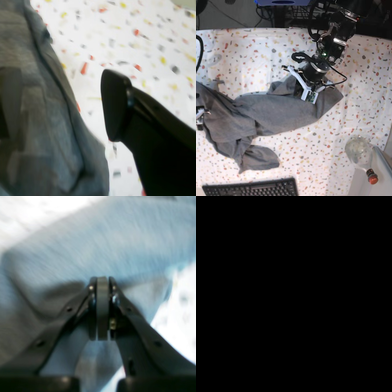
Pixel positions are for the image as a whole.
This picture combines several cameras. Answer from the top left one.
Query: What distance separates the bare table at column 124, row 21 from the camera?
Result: about 28.0 cm
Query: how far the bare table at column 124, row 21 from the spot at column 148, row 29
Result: about 4.3 cm
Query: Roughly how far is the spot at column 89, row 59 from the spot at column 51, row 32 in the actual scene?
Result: about 6.9 cm
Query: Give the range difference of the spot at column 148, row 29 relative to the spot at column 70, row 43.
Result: about 5.3 cm
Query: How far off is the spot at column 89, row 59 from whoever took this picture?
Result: about 24.7 cm
